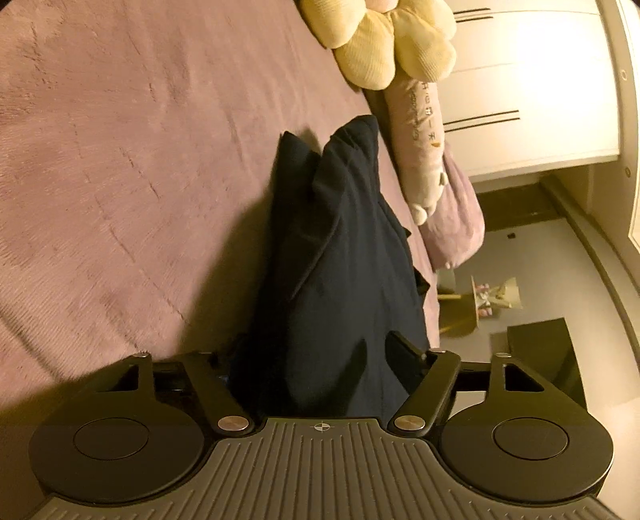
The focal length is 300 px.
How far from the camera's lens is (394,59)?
540mm

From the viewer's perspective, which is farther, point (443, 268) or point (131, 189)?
point (443, 268)

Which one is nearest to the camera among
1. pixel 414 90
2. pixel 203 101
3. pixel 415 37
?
pixel 203 101

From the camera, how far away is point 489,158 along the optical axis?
6.497 feet

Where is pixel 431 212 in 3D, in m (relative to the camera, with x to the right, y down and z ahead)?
(0.348, -0.165, 0.879)

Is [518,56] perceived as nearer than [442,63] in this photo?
No

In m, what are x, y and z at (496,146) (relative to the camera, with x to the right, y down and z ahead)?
(1.376, -0.926, 1.899)

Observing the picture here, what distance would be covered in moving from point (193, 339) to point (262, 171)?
125 millimetres

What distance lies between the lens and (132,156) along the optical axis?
0.335 feet

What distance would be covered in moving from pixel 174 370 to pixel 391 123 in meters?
0.745

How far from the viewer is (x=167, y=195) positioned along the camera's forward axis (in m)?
0.120

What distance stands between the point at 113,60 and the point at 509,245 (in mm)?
3503

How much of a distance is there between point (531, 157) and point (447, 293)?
1413 mm

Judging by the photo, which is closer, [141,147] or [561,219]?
[141,147]

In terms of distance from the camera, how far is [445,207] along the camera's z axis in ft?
3.005

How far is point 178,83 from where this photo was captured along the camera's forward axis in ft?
0.419

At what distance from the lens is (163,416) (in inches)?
2.28

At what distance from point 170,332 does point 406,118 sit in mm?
707

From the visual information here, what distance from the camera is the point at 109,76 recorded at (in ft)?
0.285

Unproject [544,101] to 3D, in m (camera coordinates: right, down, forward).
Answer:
(1.696, -1.242, 1.508)

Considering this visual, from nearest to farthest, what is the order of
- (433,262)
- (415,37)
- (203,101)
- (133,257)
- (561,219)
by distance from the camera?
(133,257)
(203,101)
(415,37)
(433,262)
(561,219)

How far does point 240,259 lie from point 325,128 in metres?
0.244

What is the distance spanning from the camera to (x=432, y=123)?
2.111ft
